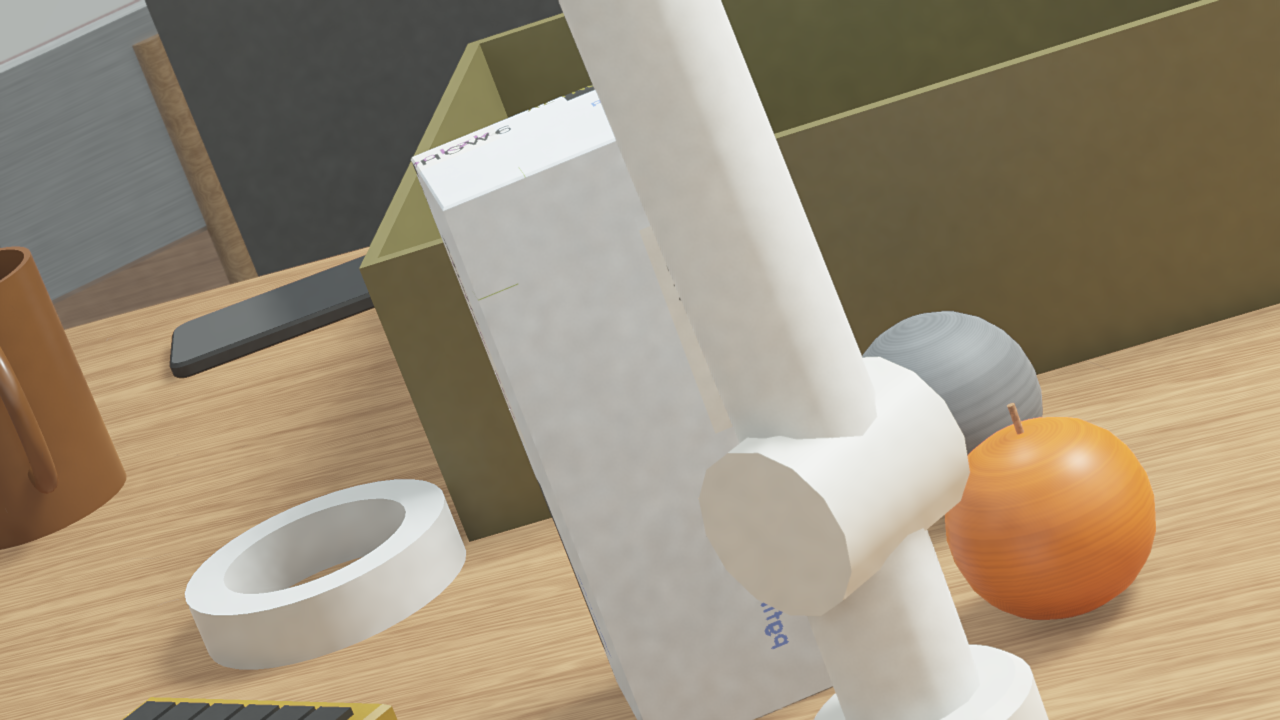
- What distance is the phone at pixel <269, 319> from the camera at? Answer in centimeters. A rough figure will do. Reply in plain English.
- It's 188 cm away.
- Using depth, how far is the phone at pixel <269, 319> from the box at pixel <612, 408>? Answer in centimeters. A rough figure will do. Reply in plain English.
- Estimated: 66 cm.
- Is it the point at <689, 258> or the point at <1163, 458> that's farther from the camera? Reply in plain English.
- It's the point at <1163, 458>.
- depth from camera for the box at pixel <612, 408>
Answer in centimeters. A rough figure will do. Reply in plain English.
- It's roughly 124 cm from the lens.
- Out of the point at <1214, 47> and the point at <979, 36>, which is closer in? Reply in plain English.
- That's the point at <1214, 47>.
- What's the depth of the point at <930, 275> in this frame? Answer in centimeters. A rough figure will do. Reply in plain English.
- The point at <930, 275> sits about 147 cm away.
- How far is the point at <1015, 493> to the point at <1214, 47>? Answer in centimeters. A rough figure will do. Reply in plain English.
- Roughly 26 cm in a straight line.
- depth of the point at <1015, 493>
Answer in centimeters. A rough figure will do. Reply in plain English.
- 124 cm or so.
